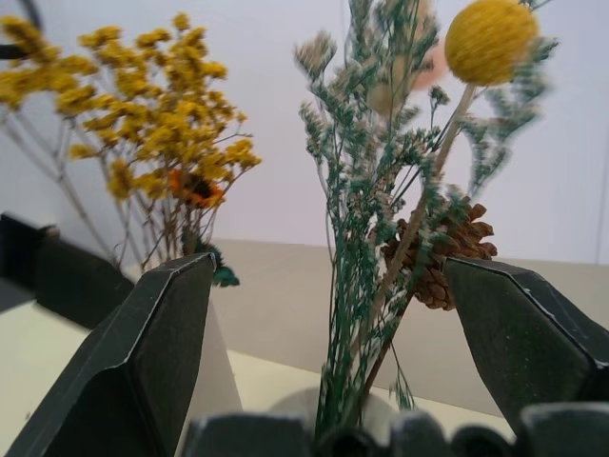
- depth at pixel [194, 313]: 3 inches
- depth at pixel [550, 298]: 3 inches
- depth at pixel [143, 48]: 8 inches
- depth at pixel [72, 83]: 7 inches
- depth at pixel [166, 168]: 8 inches
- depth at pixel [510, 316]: 3 inches
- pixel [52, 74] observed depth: 7 inches
